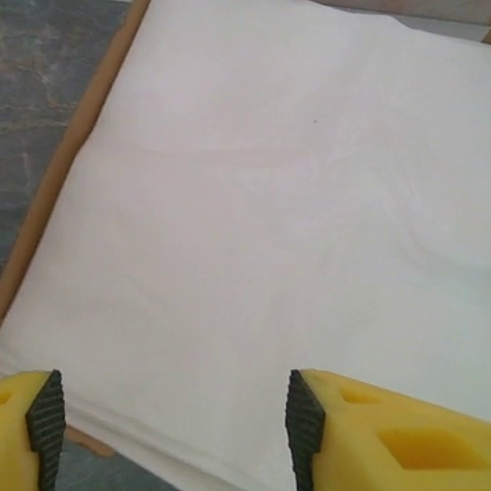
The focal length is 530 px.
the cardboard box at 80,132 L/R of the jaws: Left.
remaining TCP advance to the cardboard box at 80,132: 148 millimetres.
